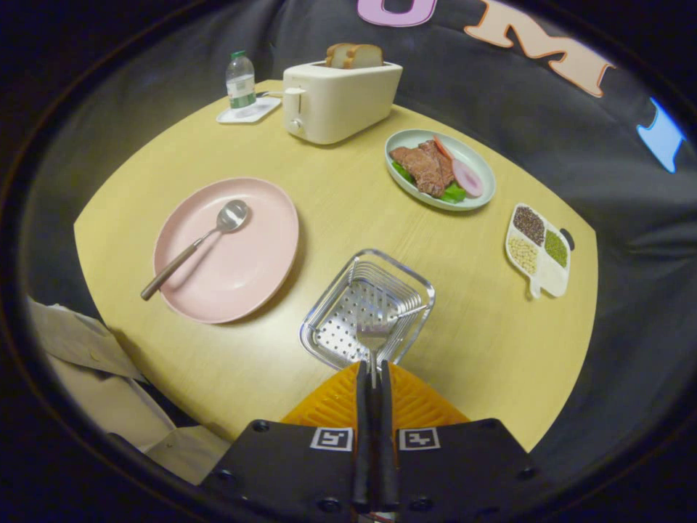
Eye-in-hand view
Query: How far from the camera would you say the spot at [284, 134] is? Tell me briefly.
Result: 38.2 cm.
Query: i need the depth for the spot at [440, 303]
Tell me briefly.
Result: Looks like 27.9 cm.
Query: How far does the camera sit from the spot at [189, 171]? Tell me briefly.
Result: 34.1 cm or so.
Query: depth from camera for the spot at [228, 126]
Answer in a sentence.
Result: I'd estimate 39.4 cm.
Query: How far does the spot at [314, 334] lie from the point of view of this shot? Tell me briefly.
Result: Maybe 25.2 cm.
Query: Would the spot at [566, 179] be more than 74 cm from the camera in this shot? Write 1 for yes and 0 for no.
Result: 0
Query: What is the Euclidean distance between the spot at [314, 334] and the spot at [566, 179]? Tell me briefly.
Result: Close to 69.6 cm.
